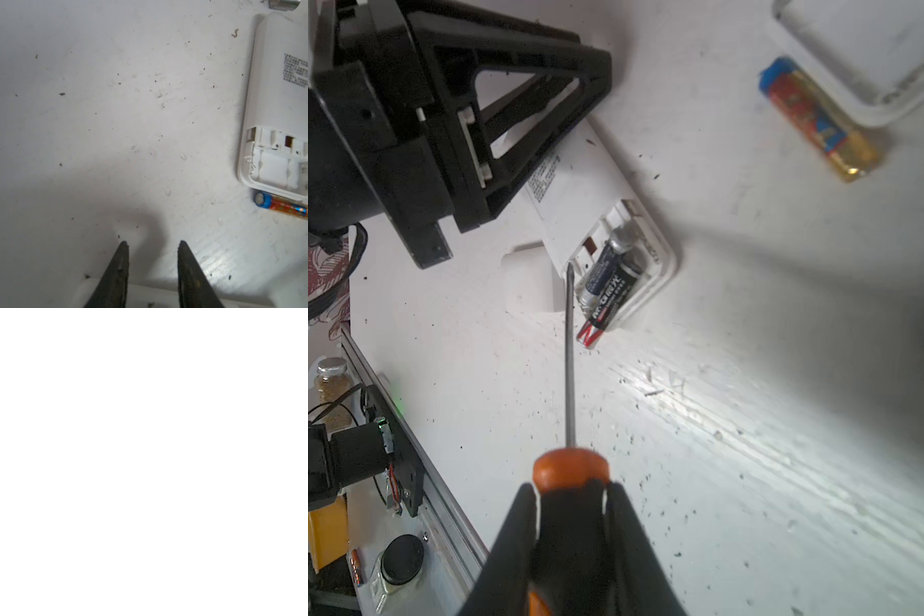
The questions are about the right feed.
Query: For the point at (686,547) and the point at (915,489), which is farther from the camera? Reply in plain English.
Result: The point at (686,547) is farther.
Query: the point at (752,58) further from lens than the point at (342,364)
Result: no
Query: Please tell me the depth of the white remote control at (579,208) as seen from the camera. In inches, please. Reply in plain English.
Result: Maybe 6.2 in.
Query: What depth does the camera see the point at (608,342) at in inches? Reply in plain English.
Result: It's roughly 7.0 in from the lens.
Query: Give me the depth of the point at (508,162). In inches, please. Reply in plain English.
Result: Looks like 5.3 in.
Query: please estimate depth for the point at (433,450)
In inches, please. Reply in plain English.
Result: 13.8 in.
